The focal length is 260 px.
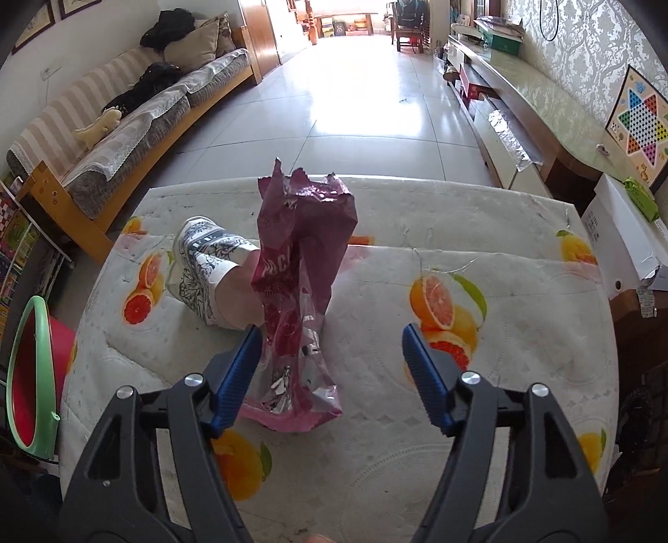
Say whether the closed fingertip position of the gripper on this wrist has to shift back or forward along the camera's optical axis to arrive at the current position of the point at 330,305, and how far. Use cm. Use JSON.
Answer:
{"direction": "forward", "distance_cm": 3.6}

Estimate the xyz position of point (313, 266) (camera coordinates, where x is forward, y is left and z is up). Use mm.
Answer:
(143, 10, -3)

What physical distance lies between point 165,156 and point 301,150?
0.96 meters

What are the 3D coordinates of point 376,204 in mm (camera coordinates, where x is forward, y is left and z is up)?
(208, -37, 48)

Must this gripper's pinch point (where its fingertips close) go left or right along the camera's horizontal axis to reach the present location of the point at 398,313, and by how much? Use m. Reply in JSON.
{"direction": "right", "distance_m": 0.040}

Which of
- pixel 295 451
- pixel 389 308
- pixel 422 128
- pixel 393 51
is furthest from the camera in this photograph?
pixel 393 51

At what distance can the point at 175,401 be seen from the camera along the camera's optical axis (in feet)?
0.20

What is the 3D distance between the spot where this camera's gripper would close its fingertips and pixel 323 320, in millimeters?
31

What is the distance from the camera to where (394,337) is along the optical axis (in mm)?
148

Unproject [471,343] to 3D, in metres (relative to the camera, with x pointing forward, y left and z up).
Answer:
(0.137, -0.086, -0.051)

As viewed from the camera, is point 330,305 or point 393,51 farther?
point 393,51

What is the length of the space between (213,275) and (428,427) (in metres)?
0.15

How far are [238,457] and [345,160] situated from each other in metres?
1.00

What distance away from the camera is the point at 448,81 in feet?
4.01

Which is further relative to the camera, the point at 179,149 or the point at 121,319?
the point at 179,149

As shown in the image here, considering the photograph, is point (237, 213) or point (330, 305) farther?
point (237, 213)

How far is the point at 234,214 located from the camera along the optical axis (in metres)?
0.22

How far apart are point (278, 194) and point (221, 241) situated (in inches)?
2.20

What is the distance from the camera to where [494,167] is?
0.74m

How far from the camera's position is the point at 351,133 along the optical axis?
1.07 m

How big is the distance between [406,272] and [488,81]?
3.472ft

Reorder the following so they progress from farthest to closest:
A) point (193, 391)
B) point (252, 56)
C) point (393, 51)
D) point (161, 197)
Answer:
point (393, 51) → point (252, 56) → point (161, 197) → point (193, 391)

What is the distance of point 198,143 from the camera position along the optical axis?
1.26 metres

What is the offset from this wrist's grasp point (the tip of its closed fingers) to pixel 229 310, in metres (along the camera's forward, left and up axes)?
(0.002, 0.058, 0.010)

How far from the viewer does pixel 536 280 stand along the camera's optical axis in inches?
5.88

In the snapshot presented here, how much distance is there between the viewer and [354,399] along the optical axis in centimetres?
13.1

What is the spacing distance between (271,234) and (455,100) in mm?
1706
